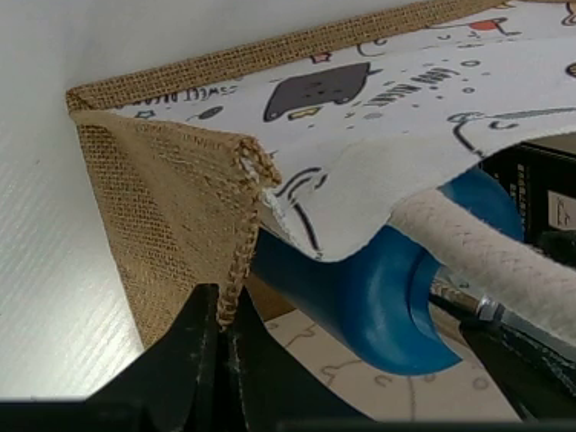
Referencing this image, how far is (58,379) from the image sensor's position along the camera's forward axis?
0.868 ft

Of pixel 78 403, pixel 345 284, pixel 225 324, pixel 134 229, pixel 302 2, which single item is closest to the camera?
pixel 78 403

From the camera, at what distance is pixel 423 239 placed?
0.103 metres

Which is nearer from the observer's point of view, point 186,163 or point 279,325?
point 186,163

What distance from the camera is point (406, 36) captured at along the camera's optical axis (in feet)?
0.875

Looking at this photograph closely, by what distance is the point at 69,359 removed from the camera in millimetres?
264

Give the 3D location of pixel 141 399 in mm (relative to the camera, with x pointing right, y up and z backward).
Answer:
(-20, -25, -78)

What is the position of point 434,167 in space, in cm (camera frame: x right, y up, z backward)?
(2.6, 0.9, -11.1)

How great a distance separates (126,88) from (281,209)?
149 mm

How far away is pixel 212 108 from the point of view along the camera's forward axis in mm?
215

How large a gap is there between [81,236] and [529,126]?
0.190 meters

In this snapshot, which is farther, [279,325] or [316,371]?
[279,325]

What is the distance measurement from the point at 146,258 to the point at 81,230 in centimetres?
6.2

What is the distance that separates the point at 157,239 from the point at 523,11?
0.185 m

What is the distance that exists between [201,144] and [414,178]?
0.041 metres

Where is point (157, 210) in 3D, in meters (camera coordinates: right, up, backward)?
(-0.039, 0.002, -0.173)

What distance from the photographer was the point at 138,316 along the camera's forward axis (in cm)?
25.2

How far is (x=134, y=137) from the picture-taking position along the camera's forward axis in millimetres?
161

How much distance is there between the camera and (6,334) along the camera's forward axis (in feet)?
0.816

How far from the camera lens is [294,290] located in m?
0.164

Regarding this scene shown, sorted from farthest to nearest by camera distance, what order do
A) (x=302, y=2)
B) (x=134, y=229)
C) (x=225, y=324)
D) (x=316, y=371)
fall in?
(x=302, y=2) > (x=316, y=371) > (x=134, y=229) > (x=225, y=324)

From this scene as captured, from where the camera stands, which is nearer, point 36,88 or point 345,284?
point 345,284

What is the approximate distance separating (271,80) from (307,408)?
0.210m
